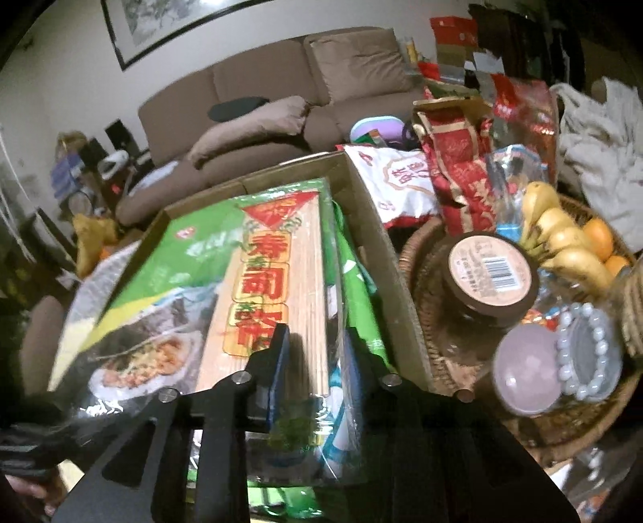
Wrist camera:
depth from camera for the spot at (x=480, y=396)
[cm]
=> I'd estimate 16.3 cm.
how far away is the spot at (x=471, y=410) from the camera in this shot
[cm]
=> The spot at (x=471, y=410) sits about 6.0 cm away.
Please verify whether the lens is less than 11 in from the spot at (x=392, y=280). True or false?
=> True.
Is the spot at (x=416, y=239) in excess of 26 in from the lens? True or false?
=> False.
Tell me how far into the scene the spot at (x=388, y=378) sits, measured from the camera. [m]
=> About 0.079 m from the camera.
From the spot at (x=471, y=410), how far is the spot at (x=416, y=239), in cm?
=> 23.1 cm or so.
